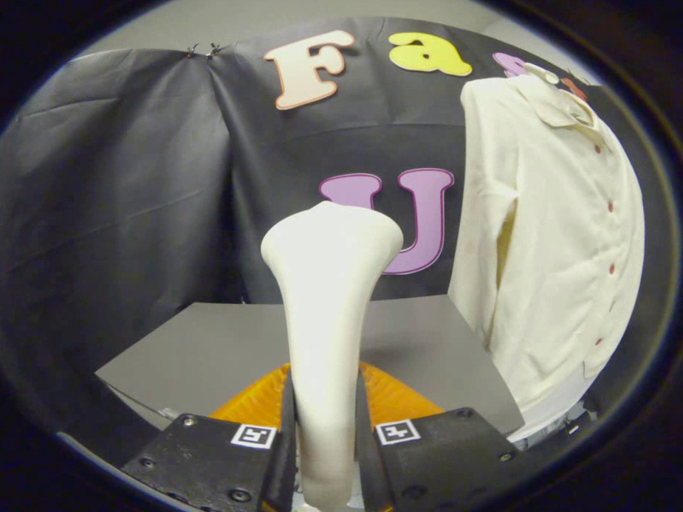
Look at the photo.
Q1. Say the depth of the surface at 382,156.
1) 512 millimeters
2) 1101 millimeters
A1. 1

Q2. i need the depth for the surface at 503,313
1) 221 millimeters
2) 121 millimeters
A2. 1

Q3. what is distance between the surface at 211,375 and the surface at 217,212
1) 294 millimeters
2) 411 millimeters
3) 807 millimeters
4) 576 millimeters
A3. 2

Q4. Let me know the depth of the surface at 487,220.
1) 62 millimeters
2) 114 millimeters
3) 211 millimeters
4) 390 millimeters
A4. 3

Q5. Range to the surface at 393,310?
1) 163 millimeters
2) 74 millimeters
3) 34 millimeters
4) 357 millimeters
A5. 4

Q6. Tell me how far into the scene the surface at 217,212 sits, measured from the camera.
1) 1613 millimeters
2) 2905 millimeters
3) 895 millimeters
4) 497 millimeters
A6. 4

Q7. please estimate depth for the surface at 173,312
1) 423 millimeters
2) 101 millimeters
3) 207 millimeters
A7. 1

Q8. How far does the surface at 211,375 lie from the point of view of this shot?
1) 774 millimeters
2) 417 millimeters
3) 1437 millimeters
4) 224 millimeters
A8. 4

